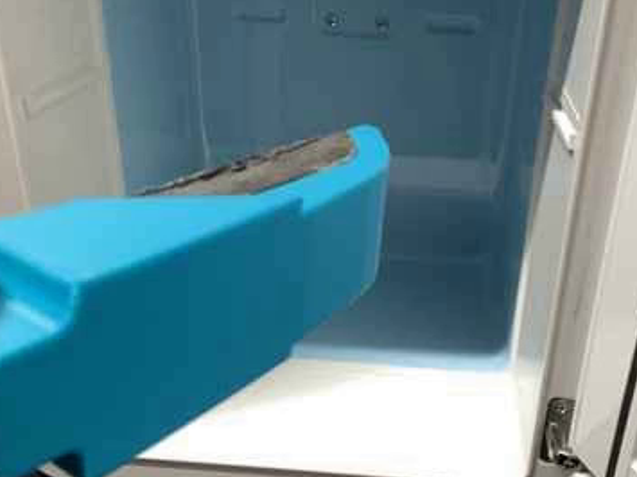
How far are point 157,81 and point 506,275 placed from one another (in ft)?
0.719

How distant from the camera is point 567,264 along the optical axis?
287 millimetres

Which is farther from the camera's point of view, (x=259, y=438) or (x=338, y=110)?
(x=338, y=110)

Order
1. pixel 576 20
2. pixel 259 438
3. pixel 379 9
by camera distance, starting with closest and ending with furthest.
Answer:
pixel 576 20 → pixel 259 438 → pixel 379 9

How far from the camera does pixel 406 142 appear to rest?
1.549 feet

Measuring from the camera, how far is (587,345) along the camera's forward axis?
0.290m

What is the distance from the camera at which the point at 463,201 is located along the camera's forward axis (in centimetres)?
48.2

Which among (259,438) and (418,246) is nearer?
(259,438)

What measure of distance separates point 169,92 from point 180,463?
20.0cm

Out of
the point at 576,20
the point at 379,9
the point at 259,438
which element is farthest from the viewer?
the point at 379,9

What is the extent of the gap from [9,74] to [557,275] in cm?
21.9

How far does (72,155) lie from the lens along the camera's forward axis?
1.146 feet

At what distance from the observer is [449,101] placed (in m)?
0.457

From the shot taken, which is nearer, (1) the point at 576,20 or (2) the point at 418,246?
(1) the point at 576,20

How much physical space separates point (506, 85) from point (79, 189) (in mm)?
241

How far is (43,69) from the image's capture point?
0.325m

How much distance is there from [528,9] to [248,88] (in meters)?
0.167

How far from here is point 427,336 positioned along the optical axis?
1.418ft

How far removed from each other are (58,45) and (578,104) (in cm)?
21.0

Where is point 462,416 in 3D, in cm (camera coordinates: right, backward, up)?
(7.0, -37.4, -8.7)

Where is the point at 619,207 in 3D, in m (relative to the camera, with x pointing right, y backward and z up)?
(0.104, -0.262, 0.011)

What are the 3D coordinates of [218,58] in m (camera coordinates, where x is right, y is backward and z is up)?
(-0.058, -0.466, 0.105)

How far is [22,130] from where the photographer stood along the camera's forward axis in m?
0.314
